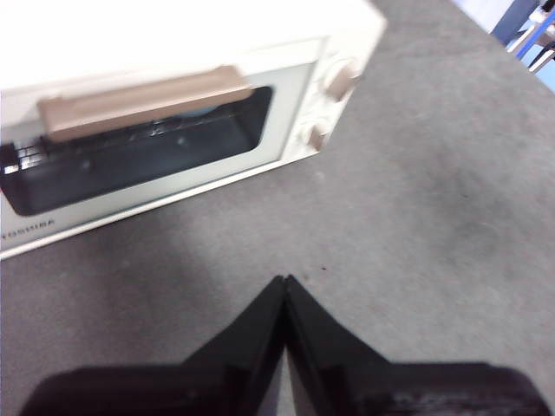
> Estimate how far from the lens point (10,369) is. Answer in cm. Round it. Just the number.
32
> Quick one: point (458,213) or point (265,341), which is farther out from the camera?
point (458,213)
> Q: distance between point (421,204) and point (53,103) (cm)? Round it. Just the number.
44
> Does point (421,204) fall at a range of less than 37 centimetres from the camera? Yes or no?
no
